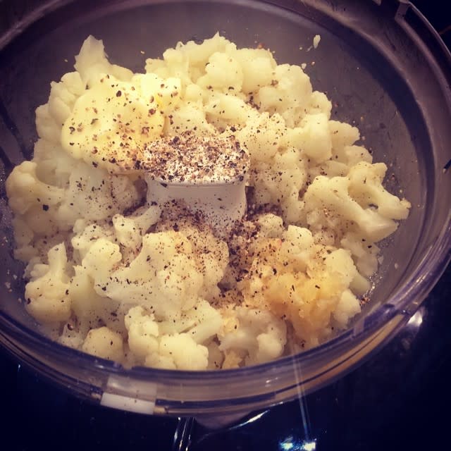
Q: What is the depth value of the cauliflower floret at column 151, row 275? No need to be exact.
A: 30 centimetres
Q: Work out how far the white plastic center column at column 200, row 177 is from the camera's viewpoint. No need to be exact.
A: 31 centimetres
